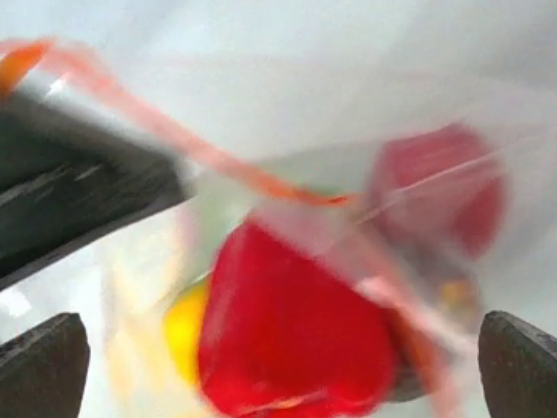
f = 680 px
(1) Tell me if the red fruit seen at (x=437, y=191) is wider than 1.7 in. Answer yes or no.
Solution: Yes.
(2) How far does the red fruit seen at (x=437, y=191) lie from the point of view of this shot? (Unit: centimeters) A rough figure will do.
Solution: 41
